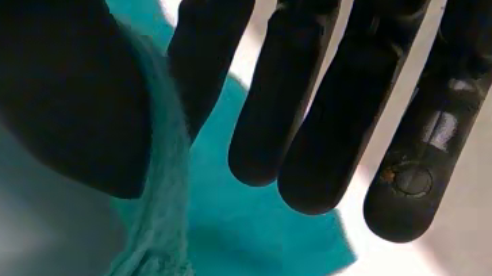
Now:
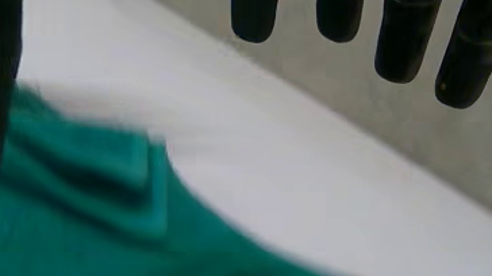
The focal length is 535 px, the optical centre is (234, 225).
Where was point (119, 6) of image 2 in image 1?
out of view
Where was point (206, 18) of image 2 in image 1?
out of view
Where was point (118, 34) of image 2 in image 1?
out of view
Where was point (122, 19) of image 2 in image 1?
out of view
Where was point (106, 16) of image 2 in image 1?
out of view
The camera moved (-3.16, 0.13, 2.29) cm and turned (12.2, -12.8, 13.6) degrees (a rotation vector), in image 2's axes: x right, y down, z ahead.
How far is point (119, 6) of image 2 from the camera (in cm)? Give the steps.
Match in image 1: out of view, so can't triangulate
Depth ≈ 76.0 cm
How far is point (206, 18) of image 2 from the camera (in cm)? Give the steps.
Match in image 1: out of view, so can't triangulate
Depth ≈ 82.6 cm
